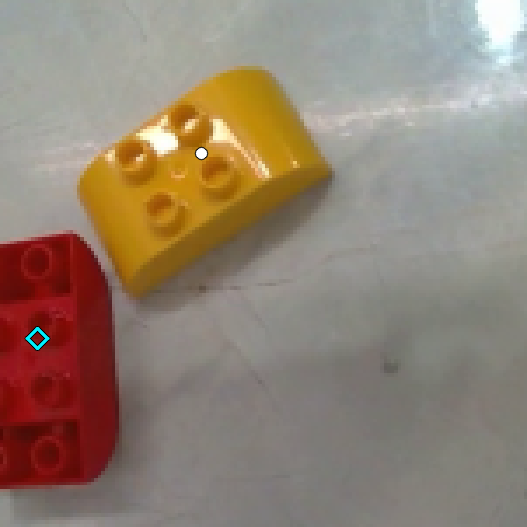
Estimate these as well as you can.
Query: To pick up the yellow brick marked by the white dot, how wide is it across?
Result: ~3.5cm
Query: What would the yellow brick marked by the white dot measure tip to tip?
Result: ~6.0cm
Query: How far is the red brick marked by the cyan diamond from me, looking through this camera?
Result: ~17.1cm
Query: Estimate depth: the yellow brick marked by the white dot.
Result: ~16.7cm
